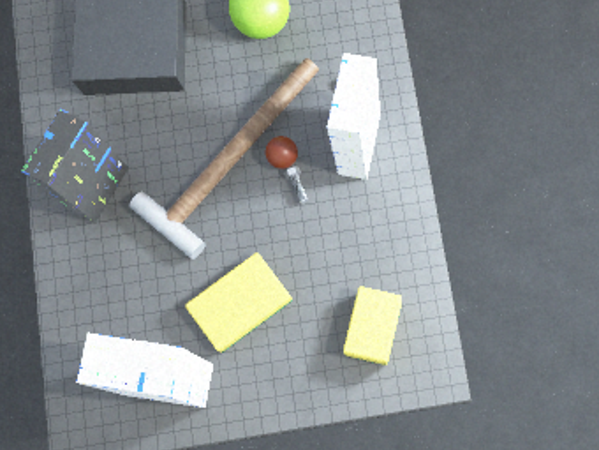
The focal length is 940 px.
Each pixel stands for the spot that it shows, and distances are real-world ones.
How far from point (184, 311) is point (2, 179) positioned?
3.045ft

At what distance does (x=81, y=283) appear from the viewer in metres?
1.26

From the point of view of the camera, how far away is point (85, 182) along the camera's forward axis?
1.20 meters

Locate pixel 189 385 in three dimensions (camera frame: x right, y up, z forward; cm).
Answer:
(-12.8, -18.8, 110.6)

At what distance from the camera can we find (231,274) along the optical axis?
1.21 metres

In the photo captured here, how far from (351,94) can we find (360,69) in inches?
1.27

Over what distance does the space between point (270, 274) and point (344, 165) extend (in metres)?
0.17

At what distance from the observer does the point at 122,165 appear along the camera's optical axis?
4.178 feet

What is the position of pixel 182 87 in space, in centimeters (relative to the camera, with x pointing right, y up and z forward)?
(-15.8, 18.6, 130.3)

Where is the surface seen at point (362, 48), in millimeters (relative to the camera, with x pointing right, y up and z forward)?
(87, 243, 1303)

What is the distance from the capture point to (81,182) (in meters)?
1.19

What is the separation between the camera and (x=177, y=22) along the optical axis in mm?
1288

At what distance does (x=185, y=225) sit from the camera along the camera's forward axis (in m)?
1.27

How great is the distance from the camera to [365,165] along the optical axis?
3.952ft

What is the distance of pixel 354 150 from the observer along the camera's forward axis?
114.8cm

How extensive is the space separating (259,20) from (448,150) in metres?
0.76
